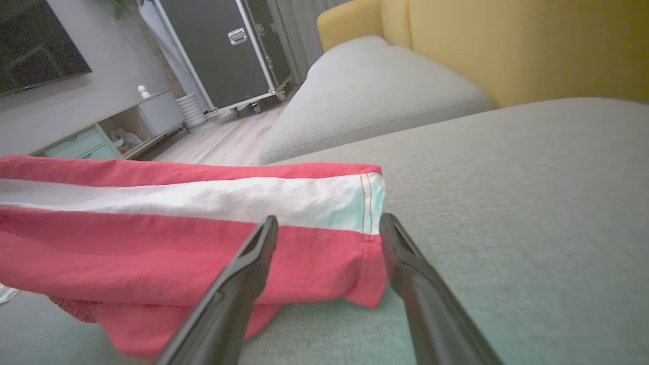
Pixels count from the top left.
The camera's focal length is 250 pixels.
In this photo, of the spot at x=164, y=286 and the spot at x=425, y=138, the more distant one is the spot at x=425, y=138.
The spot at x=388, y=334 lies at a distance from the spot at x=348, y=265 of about five centimetres.
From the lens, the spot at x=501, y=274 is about fifteen centimetres away.
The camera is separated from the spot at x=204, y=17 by two hundred twelve centimetres.
